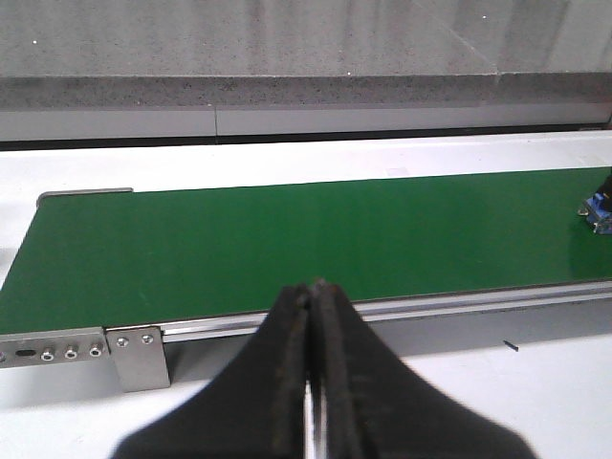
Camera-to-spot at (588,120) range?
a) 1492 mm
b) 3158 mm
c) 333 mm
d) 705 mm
d)
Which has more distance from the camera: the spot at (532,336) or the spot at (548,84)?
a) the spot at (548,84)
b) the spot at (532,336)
a)
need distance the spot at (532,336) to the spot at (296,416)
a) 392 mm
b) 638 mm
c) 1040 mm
a)
